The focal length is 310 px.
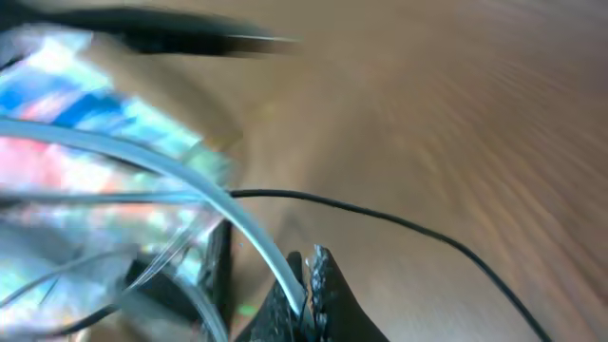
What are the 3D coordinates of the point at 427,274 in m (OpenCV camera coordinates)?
(0.111, 0.091, 0.268)

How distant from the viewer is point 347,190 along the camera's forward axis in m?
0.419

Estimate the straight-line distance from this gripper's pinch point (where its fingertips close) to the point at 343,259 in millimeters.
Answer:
277

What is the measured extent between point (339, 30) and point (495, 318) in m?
0.716

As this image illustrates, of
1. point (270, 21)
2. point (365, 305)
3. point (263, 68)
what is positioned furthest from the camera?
point (263, 68)

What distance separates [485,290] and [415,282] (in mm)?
60

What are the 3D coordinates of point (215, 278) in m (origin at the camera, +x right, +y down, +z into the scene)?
(-0.152, 0.193, 0.542)

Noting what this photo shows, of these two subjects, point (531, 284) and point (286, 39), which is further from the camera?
point (286, 39)

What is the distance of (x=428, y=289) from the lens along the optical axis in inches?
10.25

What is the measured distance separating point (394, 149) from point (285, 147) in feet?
1.040

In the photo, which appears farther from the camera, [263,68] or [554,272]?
[263,68]

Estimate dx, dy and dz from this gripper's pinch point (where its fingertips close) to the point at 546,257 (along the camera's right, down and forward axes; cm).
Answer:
(16.7, 2.5, 11.2)

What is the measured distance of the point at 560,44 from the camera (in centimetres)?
27.7

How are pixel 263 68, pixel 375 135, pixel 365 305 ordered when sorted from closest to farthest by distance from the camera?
1. pixel 365 305
2. pixel 375 135
3. pixel 263 68

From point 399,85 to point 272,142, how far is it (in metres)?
0.372

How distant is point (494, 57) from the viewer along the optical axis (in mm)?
330

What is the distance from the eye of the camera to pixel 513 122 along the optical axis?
27.5 cm

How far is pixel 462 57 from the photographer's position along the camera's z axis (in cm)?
37.1

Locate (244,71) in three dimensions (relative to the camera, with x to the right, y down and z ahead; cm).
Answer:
(-15.8, -27.3, 85.9)

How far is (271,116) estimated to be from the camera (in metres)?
0.855

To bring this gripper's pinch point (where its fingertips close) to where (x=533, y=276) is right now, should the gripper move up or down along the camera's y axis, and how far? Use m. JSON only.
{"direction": "down", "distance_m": 0.038}

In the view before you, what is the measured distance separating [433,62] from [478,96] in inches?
4.33

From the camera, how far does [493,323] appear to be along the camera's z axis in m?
0.212

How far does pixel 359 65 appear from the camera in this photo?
22.85 inches

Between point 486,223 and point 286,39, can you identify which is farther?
point 286,39

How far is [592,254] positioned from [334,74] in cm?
53.6

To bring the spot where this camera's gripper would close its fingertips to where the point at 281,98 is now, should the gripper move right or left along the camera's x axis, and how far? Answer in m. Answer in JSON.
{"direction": "left", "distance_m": 0.054}
